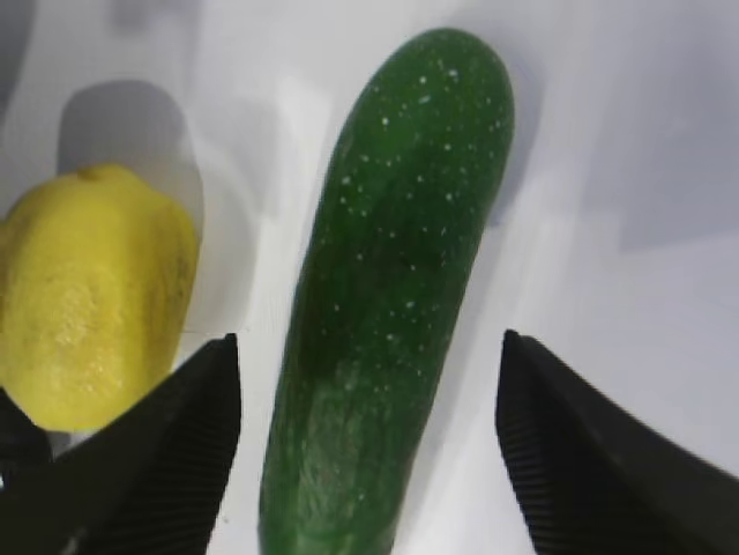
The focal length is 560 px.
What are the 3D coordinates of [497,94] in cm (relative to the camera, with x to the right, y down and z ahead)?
(2.9, -3.8, 13.2)

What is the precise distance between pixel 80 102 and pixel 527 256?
0.462 ft

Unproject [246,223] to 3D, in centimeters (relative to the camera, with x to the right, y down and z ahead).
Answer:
(-3.9, -1.0, 17.4)

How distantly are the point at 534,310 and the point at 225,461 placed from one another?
0.105m

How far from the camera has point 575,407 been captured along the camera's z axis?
8.9 centimetres

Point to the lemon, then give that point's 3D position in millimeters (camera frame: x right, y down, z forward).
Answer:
[94, 296], at (-65, 9, 133)

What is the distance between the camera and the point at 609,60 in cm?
16.2

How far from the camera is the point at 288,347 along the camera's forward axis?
149mm

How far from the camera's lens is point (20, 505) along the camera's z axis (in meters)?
0.064

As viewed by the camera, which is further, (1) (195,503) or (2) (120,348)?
(2) (120,348)

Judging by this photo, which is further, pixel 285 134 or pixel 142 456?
pixel 285 134

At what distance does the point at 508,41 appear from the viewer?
0.534 ft

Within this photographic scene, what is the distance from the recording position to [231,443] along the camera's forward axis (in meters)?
0.113

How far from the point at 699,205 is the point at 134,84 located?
0.169 meters

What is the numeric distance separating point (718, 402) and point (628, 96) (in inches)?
3.90

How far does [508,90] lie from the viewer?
0.451ft

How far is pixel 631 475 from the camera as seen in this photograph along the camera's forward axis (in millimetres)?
71

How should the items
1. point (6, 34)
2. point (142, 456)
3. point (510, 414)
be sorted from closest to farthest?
point (142, 456)
point (510, 414)
point (6, 34)
